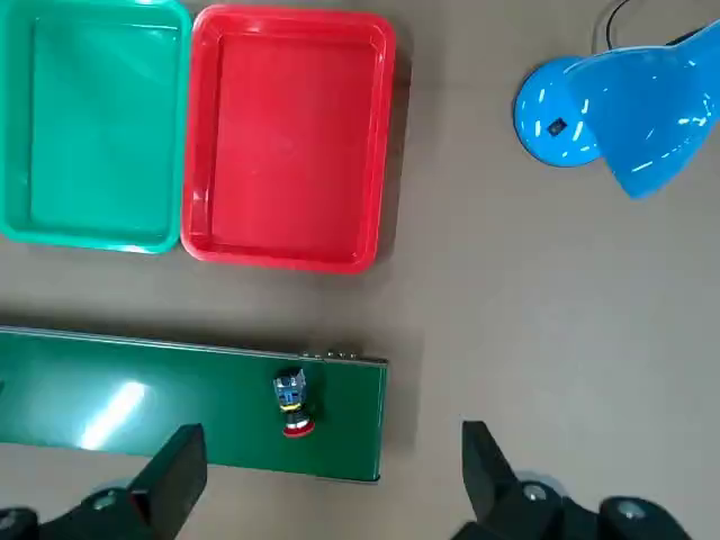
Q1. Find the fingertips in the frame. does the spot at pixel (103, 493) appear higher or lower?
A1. lower

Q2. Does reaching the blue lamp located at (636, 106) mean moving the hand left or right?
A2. right

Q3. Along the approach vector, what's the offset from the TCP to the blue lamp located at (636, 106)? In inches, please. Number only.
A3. 5.6

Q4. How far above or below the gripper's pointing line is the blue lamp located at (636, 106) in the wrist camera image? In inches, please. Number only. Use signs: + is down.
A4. -5.8

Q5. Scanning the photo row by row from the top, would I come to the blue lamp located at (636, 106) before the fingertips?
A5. yes

